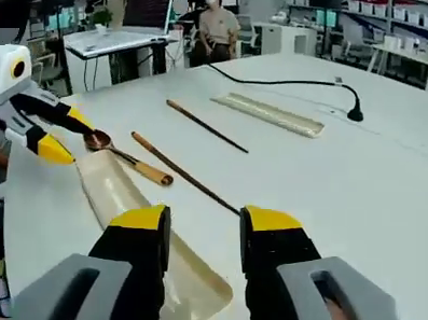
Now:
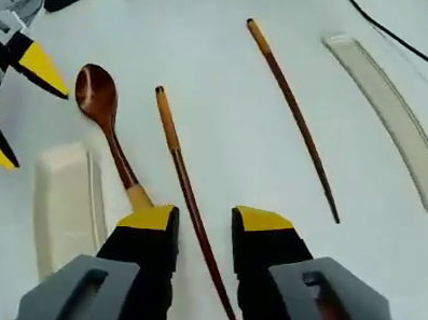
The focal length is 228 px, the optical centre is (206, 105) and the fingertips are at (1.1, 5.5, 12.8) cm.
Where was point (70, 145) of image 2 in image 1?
[93, 158]
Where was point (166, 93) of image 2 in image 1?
[138, 133]
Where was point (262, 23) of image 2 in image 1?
[175, 99]
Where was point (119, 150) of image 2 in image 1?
[123, 154]
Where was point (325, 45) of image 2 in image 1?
[212, 100]
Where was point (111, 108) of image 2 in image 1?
[111, 141]
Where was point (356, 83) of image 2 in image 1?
[237, 110]
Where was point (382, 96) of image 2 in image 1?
[255, 109]
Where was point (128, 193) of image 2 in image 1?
[139, 165]
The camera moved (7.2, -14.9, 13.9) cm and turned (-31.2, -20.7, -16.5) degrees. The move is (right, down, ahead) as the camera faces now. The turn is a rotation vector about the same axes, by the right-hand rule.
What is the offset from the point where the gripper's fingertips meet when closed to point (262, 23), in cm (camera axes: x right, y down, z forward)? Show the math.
In image 1: (175, 99)
Lens distortion: too large to triangulate
Depth ≈ 26.2 cm
Right of the camera ≈ 7.0 cm
Down from the camera ≈ -10.1 cm
From the fingertips = (right, down, depth) − fingertips = (7.0, -10.1, 26.2) − (1.1, 5.5, 12.8) = (5.9, -15.6, 13.4) cm
Would the fingertips close on that exact spot? no
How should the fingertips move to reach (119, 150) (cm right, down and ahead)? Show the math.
In image 1: (123, 154)
Lens distortion: small
Without the rotation = (123, 154) rotated by (31.2, 20.7, 16.5) degrees = (216, 13)
Parallax in y = 13 − 150 = -137 px
Pixels from centre = 13 − 105 = -92 px
Depth = (focal length × move down − pixels from centre × move ahead) / parallax = (228 × (-14.9) − (-92) × 13.9) / (-137) = (-3397.2 − (-1278.8)) / (-137) = -2118.4 / (-137) = 15.5 cm
Right of the camera ≈ -6.3 cm
Down from the camera ≈ 3.3 cm
From the fingertips = (right, down, depth) − fingertips = (-6.3, 3.3, 15.5) − (1.1, 5.5, 12.8) = (-7.4, -2.2, 2.7) cm
Would the fingertips close on that exact spot? no
